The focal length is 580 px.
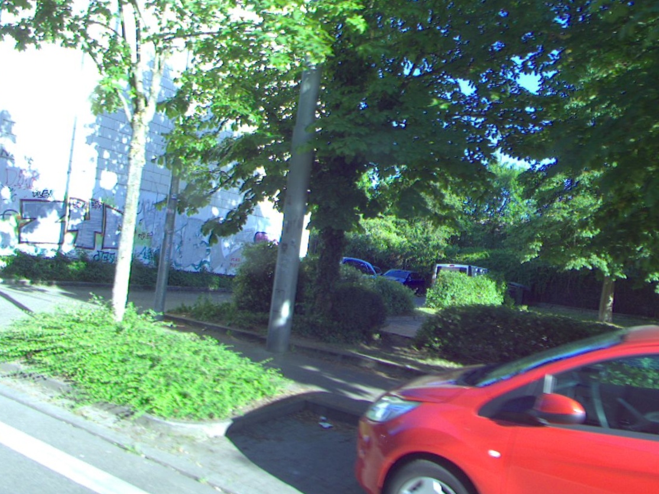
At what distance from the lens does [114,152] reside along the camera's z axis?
1559 centimetres

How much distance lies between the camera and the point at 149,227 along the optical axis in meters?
16.8

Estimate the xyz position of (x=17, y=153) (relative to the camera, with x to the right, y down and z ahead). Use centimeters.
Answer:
(-717, -206, 1334)

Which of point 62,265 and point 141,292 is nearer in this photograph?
point 62,265

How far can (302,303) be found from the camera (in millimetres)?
10501

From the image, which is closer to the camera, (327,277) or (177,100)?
(177,100)

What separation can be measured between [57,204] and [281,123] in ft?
24.4

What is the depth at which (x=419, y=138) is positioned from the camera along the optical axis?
787cm

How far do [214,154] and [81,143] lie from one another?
5714mm

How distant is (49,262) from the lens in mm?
14114

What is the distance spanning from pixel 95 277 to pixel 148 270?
6.05 ft

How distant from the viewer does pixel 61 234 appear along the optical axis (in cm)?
1448

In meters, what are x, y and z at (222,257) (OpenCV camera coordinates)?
(-3.59, 0.35, 19.51)

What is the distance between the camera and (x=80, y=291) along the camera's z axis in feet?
44.4

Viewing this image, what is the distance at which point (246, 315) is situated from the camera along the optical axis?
32.6ft

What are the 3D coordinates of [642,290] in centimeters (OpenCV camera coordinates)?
(1757, 237, 3299)

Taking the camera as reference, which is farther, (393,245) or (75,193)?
(393,245)

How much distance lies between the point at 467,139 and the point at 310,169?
2212 millimetres

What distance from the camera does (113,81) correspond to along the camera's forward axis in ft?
21.6

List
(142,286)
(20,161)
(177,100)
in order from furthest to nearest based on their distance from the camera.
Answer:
(142,286), (20,161), (177,100)

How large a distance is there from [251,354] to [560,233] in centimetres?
1858

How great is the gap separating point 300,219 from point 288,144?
3.85ft

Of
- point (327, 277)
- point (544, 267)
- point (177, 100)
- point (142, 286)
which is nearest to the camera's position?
point (177, 100)
